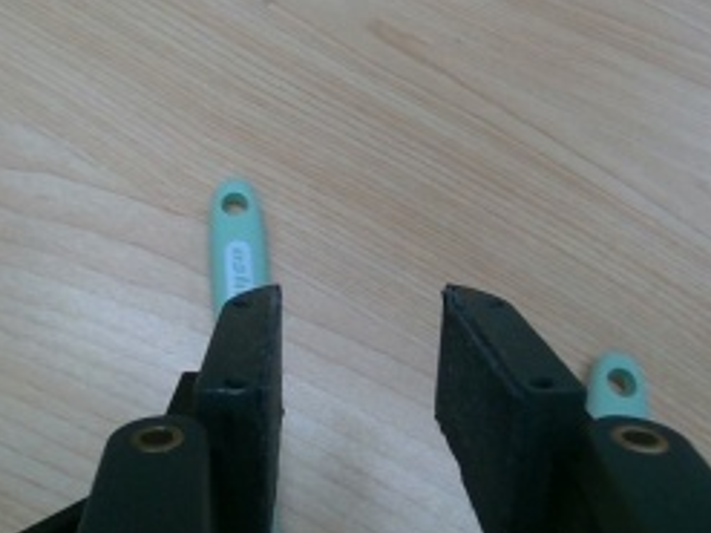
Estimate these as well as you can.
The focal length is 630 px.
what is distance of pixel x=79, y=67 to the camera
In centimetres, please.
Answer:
19.2 cm
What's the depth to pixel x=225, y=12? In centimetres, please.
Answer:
20.8 cm
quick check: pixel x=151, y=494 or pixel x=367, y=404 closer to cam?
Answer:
pixel x=151, y=494
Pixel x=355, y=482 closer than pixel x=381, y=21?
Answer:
yes
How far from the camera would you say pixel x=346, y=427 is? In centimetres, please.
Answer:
16.0 cm
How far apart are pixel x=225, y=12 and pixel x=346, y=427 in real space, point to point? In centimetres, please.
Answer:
14.0 cm
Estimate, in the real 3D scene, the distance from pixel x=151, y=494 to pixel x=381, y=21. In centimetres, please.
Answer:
18.9 cm
